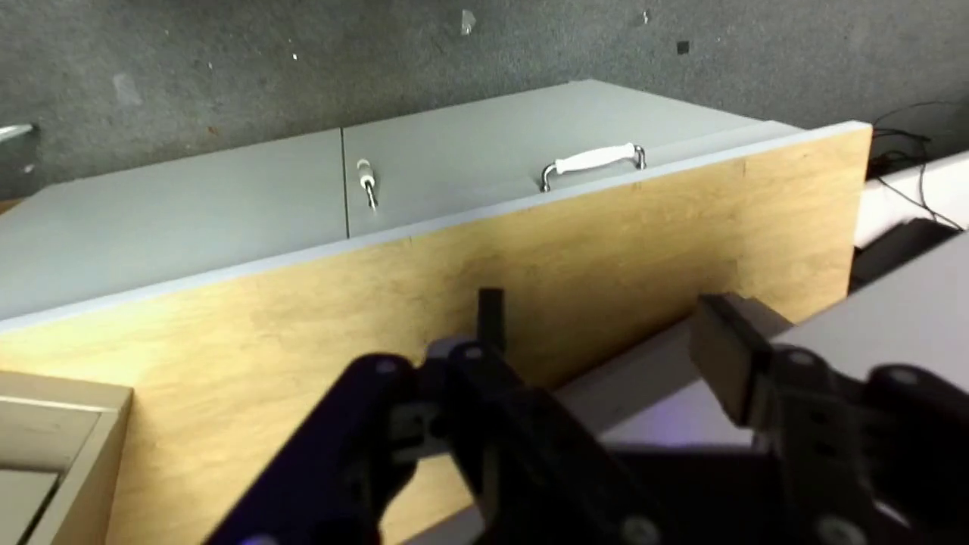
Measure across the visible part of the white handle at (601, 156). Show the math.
Actual span ≈ 10.3 cm
Endpoints: (555, 167), (635, 149)
Span in the image = √((635 − 555)² + (167 − 149)²) = 82 px
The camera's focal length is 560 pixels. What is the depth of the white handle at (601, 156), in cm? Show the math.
Distance = focal length × actual span / span in the image = 560 × 10.3 / 82 = 70.3 cm
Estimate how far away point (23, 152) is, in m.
1.29
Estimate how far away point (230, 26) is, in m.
1.28
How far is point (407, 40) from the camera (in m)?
1.38
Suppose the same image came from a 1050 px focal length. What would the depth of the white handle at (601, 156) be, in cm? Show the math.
Distance = focal length × actual span / span in the image = 1050 × 10.3 / 82 = 131.9 cm
